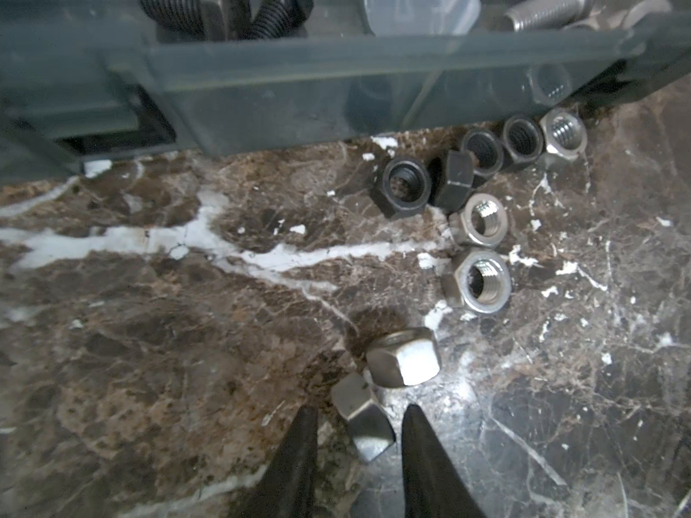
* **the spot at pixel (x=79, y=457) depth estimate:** 9.3 cm
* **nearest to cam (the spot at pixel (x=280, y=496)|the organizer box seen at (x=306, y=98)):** the spot at pixel (x=280, y=496)
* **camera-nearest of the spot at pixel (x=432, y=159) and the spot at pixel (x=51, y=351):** the spot at pixel (x=51, y=351)
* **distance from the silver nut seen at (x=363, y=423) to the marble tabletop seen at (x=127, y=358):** 7.9 cm
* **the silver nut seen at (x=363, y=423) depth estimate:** 8.9 cm
